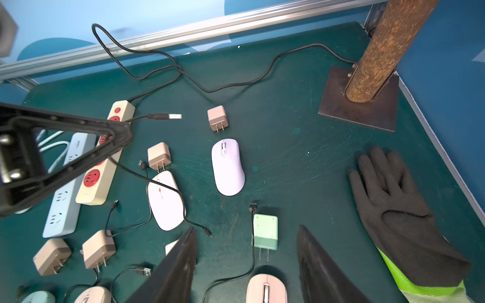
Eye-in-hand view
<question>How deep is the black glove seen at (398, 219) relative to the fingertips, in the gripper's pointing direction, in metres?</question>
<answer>0.129 metres</answer>
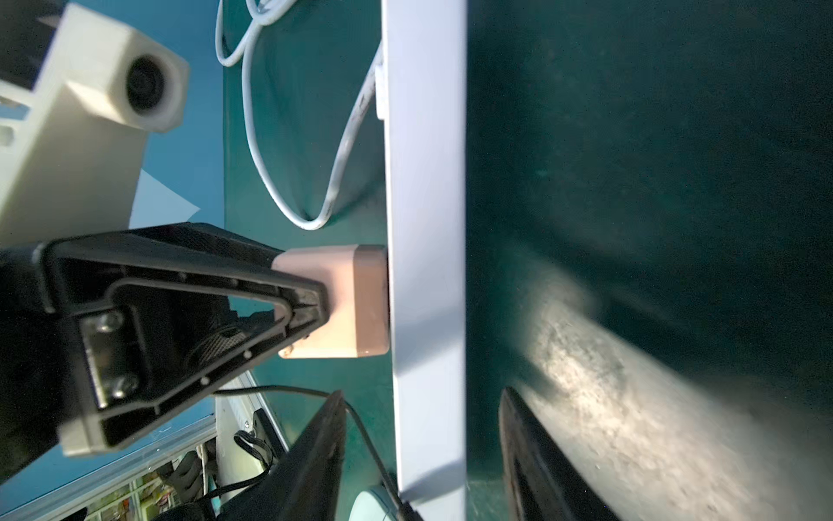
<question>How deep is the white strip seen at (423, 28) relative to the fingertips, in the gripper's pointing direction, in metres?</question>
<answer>0.037 metres</answer>
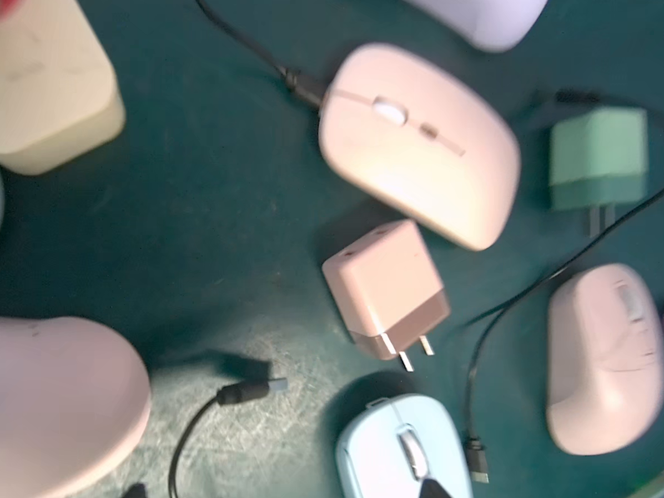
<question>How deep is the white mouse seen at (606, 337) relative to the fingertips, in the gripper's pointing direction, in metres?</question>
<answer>0.104 metres</answer>
